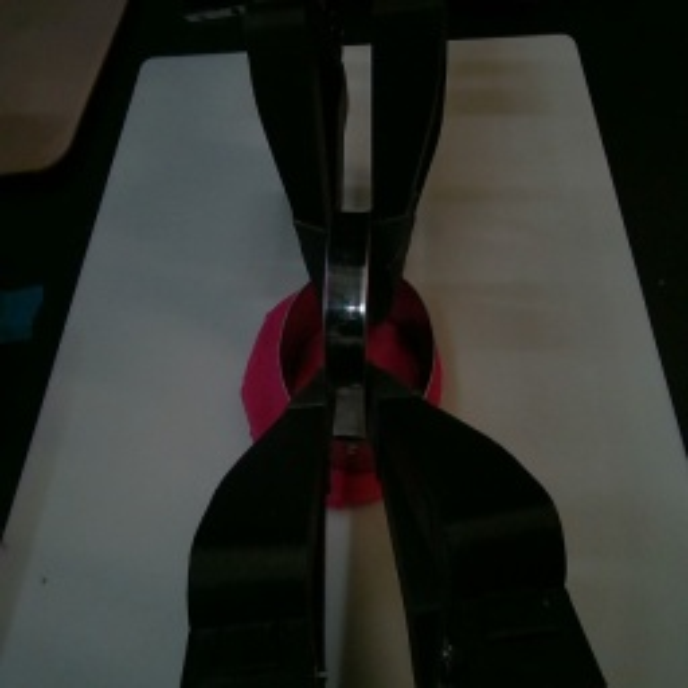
### From where this photo was taken, how far away is the spot at pixel x=243, y=477 in m? Just the number.
0.09

### The cutter at x=350, y=321 and the spot at pixel x=149, y=22: distance in m? Just the number.
0.18

### What's the z-distance of the spot at pixel x=41, y=288 from the camera in m? Just the number.
0.17

### Of the spot at pixel x=353, y=165 and the spot at pixel x=331, y=321, which sits deeper in the scene?
spot at pixel x=353, y=165

### Depth to the spot at pixel x=149, y=22, please. (in m) Just the number.
0.21

